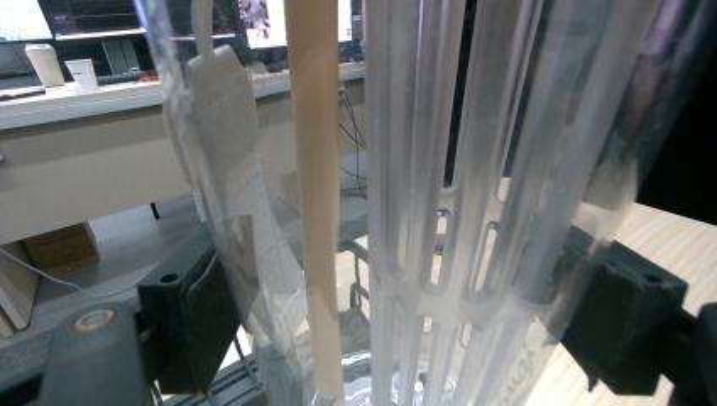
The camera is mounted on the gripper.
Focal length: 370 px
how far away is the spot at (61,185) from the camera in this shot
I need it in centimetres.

118.9 cm

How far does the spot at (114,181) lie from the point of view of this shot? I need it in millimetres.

1269 mm

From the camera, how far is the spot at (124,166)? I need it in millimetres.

1269 mm

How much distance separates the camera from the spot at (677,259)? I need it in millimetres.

386 mm

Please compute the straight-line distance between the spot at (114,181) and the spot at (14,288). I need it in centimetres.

50.3 cm

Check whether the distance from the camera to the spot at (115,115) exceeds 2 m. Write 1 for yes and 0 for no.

0

